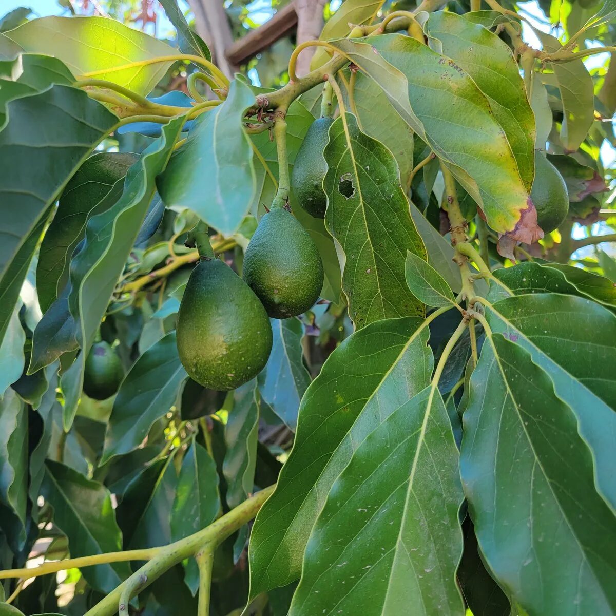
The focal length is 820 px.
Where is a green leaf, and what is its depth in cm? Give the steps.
Pixel: (111, 255)
Opposite edges: (64, 423), (172, 120)
Apparent size = √((172 - 64)² + (423 - 120)²) = 322 px
Physical size ≈ 17.4 cm
Depth = focal length × physical size / apparent size = 820 × 17.4 / 322 = 44.3 cm
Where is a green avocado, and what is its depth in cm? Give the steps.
Pixel: (222, 327)
Opposite edges: (210, 260), (231, 388)
Apparent size = √((231 - 210)² + (388 - 260)²) = 130 px
Physical size ≈ 8.6 cm
Depth = focal length × physical size / apparent size = 820 × 8.6 / 130 = 54.2 cm
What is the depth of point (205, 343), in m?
0.539
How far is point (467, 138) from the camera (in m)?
0.546
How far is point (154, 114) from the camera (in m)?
0.568
